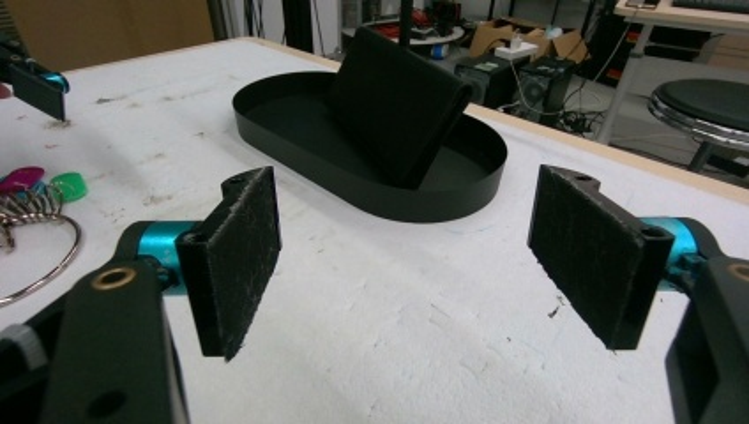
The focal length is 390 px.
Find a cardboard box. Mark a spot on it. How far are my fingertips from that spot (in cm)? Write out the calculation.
Where the fingertips would meet: at (404, 233), depth ≈ 11.2 cm
Cardboard box: at (576, 48), depth ≈ 227.4 cm
Ahead = object depth − fingertip depth = 227.4 − 11.2 = 216.2 cm
Right of the fingertips ≈ 119.8 cm
Down from the fingertips ≈ -97.7 cm
Total distance = √(ahead² + right² + down²) = √(216.2² + 119.8² + (-97.7)²) = 265.8 cm
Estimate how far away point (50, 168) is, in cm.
33.6
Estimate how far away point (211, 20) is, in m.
1.84
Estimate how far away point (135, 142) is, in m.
0.38
